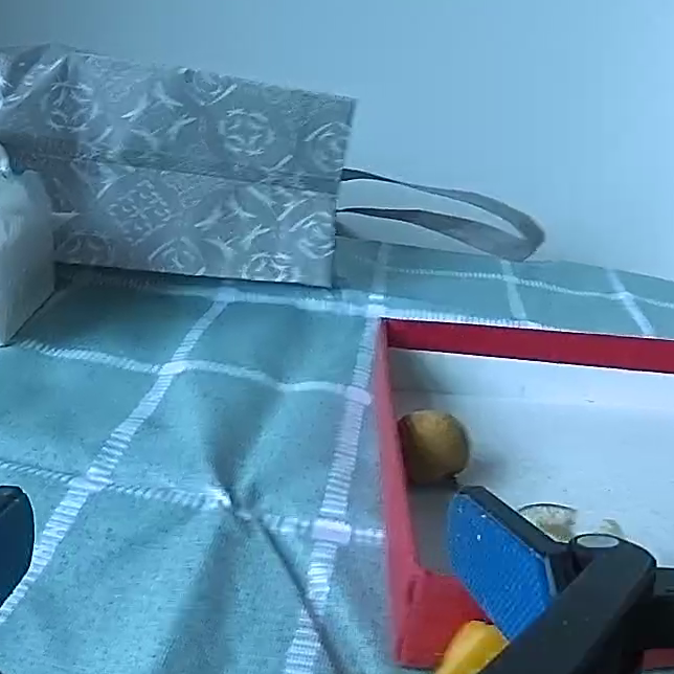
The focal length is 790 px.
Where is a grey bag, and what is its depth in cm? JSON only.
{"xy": [166, 169], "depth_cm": 47.2}
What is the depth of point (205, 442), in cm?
30.3
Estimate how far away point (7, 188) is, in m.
0.37
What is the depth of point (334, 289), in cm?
46.8
